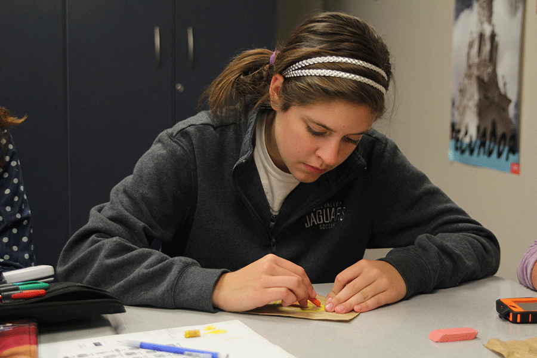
### Distance, the braided headband at (334, 73) to the pink eraser at (453, 335)?
a) 0.72m
b) 1.28m
c) 0.40m
d) 2.30m
c)

### Depth to the braided headband, please.
a) 6.09m
b) 1.19m
c) 2.06m
d) 3.54m
b)

### How far from the camera would you say the gold craft paper at (305, 311) is?
a) 0.67m
b) 1.87m
c) 1.12m
c)

### From the camera's viewpoint, is the pink eraser closer in than the girl at (281, 192)?
a) No
b) Yes
b)

### how far away is the spot at (432, 214) from the camera in this shot
a) 2.95m
b) 6.13m
c) 12.77m
d) 1.41m
d)

### Report the depth value at the spot at (460, 261).
a) 0.84m
b) 1.28m
c) 2.97m
d) 1.95m
b)

### The spot at (1, 158) closer than 3m to the lens?
a) No
b) Yes
b)

